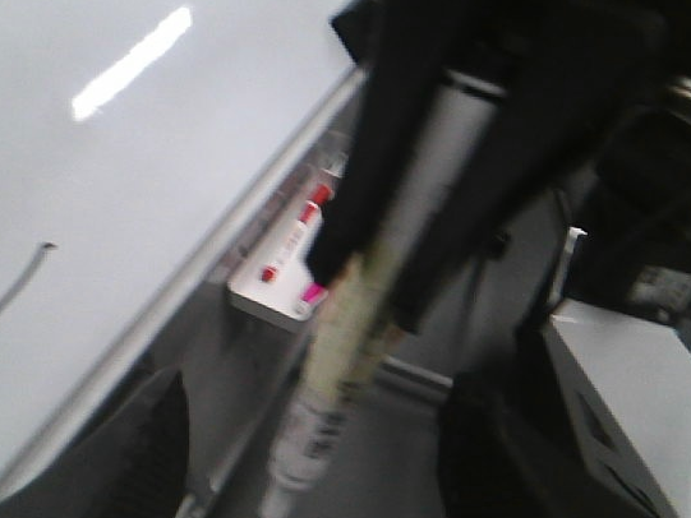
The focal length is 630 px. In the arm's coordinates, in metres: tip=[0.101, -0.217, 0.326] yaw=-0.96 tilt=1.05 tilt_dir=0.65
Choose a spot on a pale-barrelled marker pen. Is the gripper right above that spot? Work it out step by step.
Pale-barrelled marker pen: at (325, 403)
Where the gripper would land: (322, 489)
Offset right in the picture ≈ 0.001 m
Offset up in the picture ≈ 0.013 m
Picture right, in the arm's axes = (cos(yaw), sin(yaw)) = (cos(-0.96), sin(-0.96)) = (0.574, -0.819)
Picture up, in the arm's axes = (-sin(yaw), cos(yaw)) = (0.819, 0.574)
Move = offset right * picture right + offset up * picture up = 0.001 * (0.574, -0.819) + 0.013 * (0.819, 0.574) = (0.011, 0.007) m
Target = tip + move = (0.101, -0.217) + (0.011, 0.007) = (0.112, -0.210) m
Distance to move = sqrt(0.011^2 + 0.007^2) = 0.013 m
Lined up (within 0.02 m)? 0.013 < 0.02, so yes
